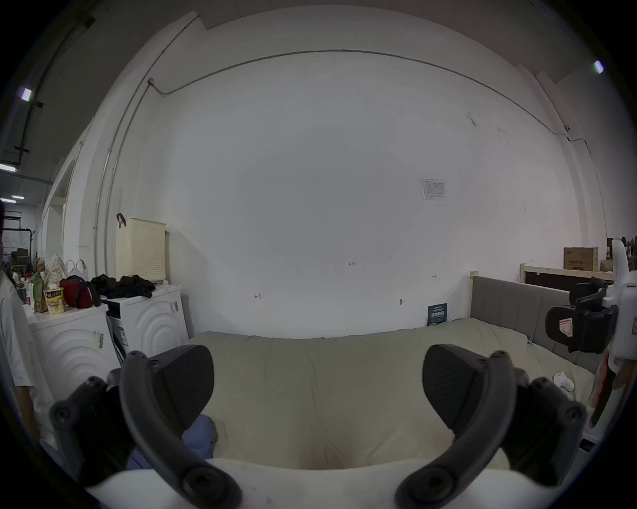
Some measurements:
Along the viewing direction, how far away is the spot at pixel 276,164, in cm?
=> 124 cm
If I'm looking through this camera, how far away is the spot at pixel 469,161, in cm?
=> 117 cm
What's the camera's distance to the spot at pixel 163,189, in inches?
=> 51 in
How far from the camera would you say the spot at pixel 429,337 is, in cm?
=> 96 cm
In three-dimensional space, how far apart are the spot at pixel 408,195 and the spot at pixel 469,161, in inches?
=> 31 in
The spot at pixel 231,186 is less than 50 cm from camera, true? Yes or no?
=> no
